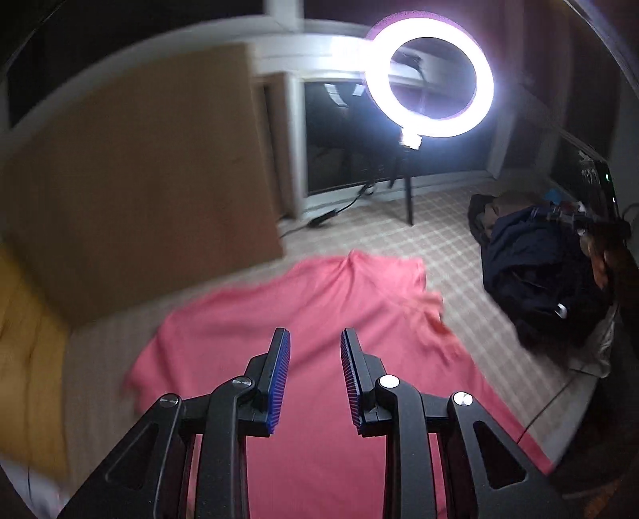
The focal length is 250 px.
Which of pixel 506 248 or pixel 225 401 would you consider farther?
pixel 506 248

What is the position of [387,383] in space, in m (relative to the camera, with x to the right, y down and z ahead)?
(0.023, 0.038, 0.073)

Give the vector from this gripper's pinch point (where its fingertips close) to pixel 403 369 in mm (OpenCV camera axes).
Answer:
(107, 89, 141)

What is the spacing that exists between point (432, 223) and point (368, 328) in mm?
304

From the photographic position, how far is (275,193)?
48.0 centimetres

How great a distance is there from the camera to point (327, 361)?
291 millimetres

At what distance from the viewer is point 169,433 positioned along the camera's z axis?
1.89 inches

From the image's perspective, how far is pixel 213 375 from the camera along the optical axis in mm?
282

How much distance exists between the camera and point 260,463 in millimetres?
210

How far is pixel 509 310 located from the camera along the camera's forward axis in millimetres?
328

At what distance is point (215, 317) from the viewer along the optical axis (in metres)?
0.338

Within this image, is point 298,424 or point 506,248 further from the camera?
point 506,248

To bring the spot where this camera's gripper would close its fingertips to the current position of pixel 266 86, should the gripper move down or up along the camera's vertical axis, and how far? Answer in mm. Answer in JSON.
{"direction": "up", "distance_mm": 359}

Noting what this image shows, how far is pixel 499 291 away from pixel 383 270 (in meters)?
0.220

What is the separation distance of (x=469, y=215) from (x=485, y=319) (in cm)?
28.3

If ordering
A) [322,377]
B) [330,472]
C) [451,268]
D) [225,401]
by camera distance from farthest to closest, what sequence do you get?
[451,268] → [322,377] → [330,472] → [225,401]

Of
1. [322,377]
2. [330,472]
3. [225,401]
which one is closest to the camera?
[225,401]

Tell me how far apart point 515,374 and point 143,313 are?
63.7 cm

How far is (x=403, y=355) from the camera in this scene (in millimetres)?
286

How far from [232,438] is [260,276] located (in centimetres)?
37.7

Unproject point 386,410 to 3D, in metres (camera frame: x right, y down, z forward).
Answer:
(0.022, 0.046, 0.067)

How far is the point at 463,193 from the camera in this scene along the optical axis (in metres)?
0.570

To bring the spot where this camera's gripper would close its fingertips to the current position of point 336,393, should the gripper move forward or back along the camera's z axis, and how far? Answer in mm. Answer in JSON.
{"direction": "forward", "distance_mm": 135}

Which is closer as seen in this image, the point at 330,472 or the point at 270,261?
the point at 330,472

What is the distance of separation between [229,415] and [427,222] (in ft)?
1.714

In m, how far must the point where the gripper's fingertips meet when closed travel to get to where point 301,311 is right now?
0.208

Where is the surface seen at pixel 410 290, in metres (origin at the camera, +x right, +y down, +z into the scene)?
(0.141, 0.032, 0.353)
